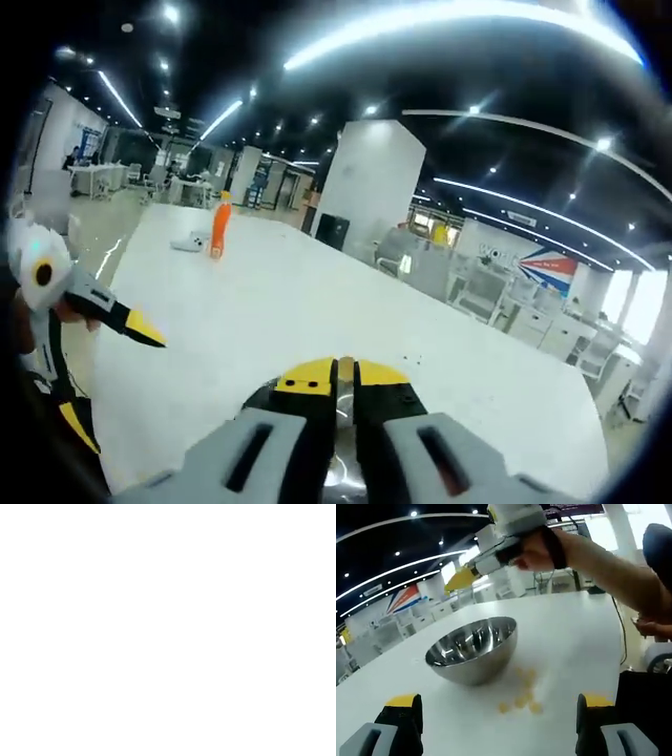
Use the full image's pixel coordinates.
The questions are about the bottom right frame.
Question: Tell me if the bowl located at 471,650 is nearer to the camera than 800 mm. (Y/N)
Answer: Y

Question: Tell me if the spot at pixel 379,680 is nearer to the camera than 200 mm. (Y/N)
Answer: N

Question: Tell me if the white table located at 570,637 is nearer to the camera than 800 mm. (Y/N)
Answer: Y

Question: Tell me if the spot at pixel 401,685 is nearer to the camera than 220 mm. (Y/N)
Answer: N

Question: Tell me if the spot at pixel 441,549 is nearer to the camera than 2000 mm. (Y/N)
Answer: N

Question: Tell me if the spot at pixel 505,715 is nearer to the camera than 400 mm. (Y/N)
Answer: Y

